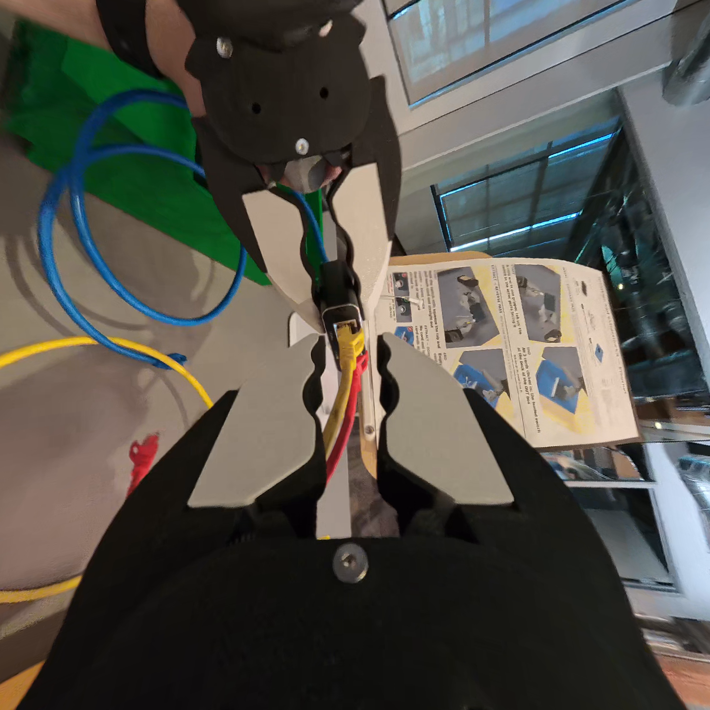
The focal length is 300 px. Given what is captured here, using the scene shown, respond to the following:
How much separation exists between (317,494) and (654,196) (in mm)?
3418

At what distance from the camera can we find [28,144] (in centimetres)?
22.9

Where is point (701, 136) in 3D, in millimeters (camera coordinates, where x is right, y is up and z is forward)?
(2567, 1619, 2205)

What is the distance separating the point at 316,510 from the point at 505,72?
374.2 centimetres

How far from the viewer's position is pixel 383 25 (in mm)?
2243

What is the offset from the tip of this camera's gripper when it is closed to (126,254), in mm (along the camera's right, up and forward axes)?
(-216, 88, 138)

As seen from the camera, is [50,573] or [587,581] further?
[50,573]

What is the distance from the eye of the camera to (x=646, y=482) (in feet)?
9.68

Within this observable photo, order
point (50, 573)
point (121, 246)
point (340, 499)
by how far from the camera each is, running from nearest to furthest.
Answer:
1. point (50, 573)
2. point (121, 246)
3. point (340, 499)

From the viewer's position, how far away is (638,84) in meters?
2.42

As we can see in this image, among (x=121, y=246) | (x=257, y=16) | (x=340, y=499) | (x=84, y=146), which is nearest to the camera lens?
(x=257, y=16)

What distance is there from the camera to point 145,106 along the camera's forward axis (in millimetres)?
322

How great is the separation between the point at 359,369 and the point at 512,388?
1.091 ft

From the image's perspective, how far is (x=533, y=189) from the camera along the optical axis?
13.742 ft

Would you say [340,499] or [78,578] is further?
[340,499]

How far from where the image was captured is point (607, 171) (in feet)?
12.39

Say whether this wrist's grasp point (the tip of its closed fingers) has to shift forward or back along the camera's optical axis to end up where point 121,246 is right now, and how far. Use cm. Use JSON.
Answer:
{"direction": "forward", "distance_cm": 13.5}

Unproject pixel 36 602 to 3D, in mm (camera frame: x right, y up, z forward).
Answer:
(-212, -165, 198)

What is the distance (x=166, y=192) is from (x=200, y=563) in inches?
11.94

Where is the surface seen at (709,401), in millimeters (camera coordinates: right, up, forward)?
(3225, -419, 2714)

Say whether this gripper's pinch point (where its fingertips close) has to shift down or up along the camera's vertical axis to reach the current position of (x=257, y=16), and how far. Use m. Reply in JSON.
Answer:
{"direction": "up", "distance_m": 0.065}

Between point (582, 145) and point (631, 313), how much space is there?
6.841 feet

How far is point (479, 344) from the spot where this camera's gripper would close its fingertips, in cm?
34.3

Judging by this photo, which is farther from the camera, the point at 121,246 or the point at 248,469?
the point at 121,246

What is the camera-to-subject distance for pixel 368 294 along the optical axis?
187 millimetres

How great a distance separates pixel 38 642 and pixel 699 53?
384.0 centimetres

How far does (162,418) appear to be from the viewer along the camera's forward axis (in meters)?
0.29
